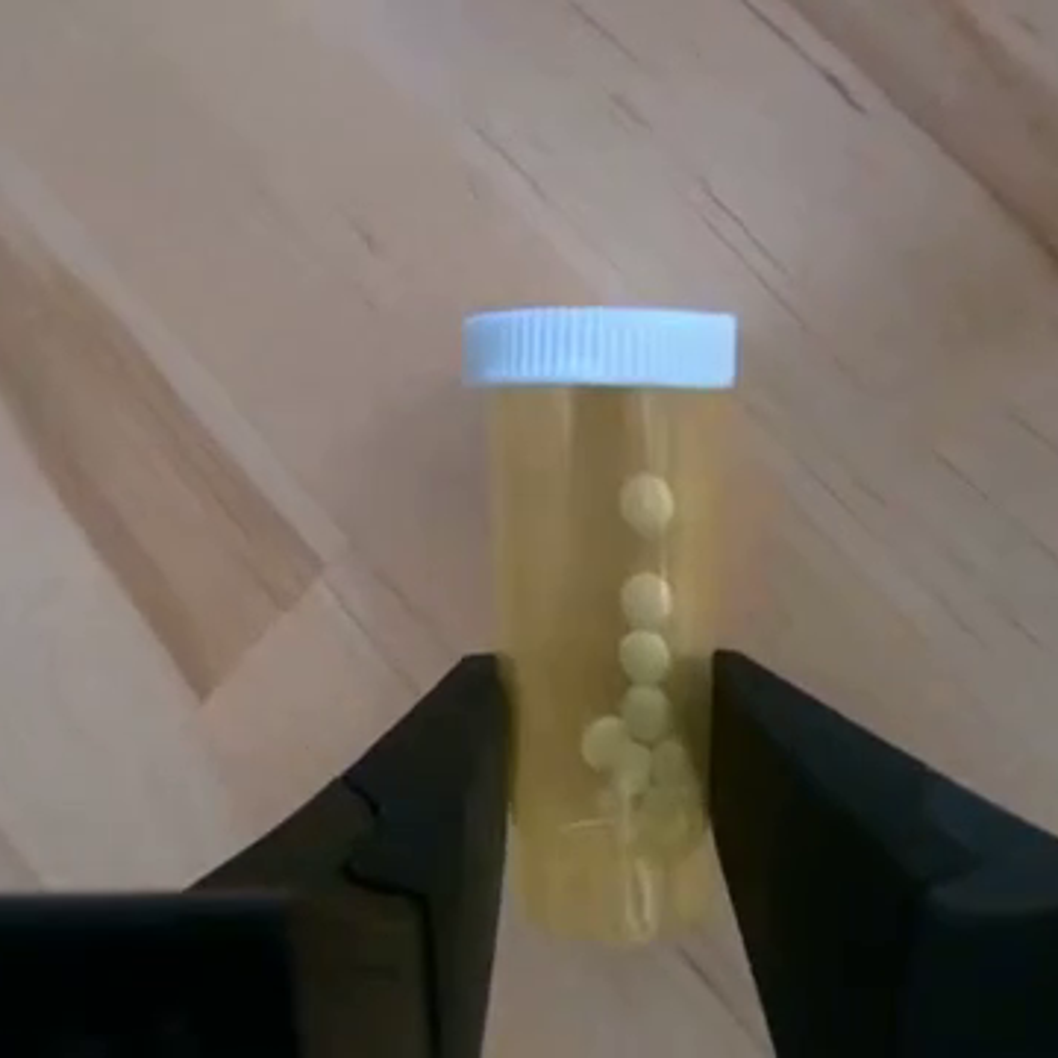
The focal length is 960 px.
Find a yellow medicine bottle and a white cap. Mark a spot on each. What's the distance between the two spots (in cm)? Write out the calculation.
Yellow medicine bottle: pixel (603, 618), depth: about 9.5 cm
White cap: pixel (601, 351), depth: about 8.8 cm
Offset across the image: about 2.5 cm
Depth offset = 9.5 - 8.8 = 0.7 cm
Distance = sqrt(offset across the image^2 + depth offset^2) = sqrt(2.5^2 + 0.7^2) = 2.6 cm
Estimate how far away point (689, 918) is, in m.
0.100
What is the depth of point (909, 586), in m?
0.090
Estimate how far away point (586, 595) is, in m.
0.095
